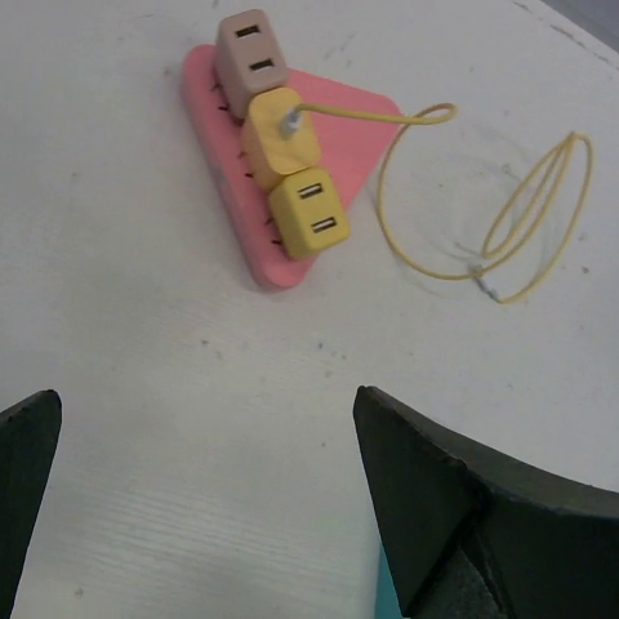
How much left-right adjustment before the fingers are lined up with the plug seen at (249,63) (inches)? It comes to 0.6 in to the right.
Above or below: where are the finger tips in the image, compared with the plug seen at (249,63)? In the image, the finger tips are below the plug seen at (249,63).
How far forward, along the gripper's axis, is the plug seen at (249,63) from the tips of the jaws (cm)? 17.6 cm in the pointing direction.
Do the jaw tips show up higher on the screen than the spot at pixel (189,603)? Yes.
